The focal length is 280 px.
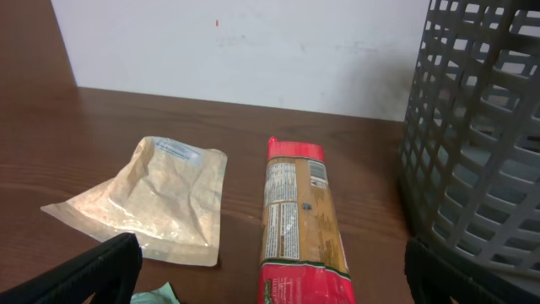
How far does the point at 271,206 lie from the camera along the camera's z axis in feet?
1.020

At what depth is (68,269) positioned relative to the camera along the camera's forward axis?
68mm

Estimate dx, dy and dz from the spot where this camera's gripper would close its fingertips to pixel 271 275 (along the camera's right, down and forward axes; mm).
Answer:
(0, 70, 136)

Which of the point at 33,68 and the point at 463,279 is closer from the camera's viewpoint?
the point at 463,279

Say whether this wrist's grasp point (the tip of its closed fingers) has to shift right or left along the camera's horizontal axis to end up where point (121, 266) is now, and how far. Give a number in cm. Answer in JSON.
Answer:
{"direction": "left", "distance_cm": 4.7}

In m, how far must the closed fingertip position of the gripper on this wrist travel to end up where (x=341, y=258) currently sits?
0.198

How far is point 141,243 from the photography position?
0.879 ft

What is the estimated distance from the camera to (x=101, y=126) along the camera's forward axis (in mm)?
508

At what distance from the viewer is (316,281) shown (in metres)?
0.229

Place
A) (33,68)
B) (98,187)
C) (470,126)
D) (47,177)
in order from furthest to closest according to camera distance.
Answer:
(33,68) → (47,177) → (98,187) → (470,126)

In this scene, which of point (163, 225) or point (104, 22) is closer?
point (163, 225)

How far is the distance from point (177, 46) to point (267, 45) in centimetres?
19.7

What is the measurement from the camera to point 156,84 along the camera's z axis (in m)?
0.640

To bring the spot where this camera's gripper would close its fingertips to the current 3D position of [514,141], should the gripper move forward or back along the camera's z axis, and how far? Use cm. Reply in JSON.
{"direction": "forward", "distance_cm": 8.5}

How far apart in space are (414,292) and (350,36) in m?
0.529

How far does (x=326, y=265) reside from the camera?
248mm

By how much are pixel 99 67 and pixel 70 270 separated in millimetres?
711

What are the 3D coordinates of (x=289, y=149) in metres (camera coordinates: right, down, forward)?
(0.026, -0.004, 0.412)

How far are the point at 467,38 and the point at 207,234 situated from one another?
30.7 centimetres

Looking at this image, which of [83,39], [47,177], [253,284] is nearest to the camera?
[253,284]

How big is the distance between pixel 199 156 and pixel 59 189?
7.25 inches

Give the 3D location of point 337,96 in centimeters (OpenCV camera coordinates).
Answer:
(14.0, -12.1, 59.4)

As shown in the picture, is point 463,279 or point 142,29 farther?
point 142,29

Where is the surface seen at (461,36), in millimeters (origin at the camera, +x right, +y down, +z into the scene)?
(164, -101, 236)

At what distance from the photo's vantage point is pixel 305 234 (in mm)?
275

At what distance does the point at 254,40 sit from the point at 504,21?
0.451m

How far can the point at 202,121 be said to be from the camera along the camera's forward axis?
1.804 ft
